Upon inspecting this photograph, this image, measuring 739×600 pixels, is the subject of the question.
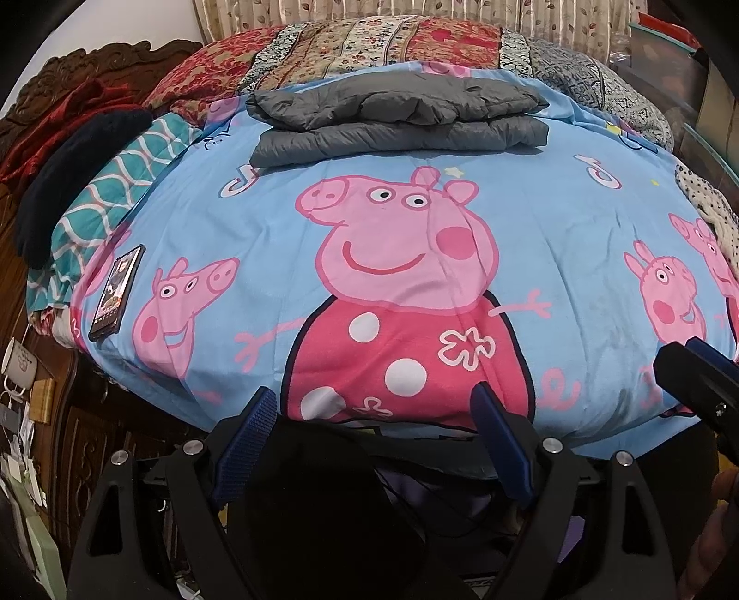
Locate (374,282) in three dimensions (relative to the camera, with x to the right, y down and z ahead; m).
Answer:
(0.004, -0.026, 0.235)

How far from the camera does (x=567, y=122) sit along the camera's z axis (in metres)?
0.43

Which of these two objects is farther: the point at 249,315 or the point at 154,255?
the point at 154,255

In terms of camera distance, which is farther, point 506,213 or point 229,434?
point 506,213

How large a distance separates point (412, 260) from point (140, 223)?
51.4cm

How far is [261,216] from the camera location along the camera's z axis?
0.31 m

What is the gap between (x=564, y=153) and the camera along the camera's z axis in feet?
1.16

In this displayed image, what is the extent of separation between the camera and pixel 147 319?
0.851ft

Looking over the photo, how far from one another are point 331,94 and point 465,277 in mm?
342

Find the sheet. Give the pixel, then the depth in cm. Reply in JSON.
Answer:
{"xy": [530, 221], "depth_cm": 26.8}

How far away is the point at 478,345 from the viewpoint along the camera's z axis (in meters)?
0.19

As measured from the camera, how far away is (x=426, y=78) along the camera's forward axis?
1.132ft

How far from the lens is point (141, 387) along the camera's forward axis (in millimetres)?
295

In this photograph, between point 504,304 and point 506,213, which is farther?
point 506,213

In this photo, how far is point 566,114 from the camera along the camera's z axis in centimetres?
41.8

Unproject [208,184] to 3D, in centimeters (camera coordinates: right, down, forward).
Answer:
(-28.4, -22.8, 40.4)

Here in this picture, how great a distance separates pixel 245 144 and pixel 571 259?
0.60 metres

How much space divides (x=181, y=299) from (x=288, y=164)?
24.5 cm
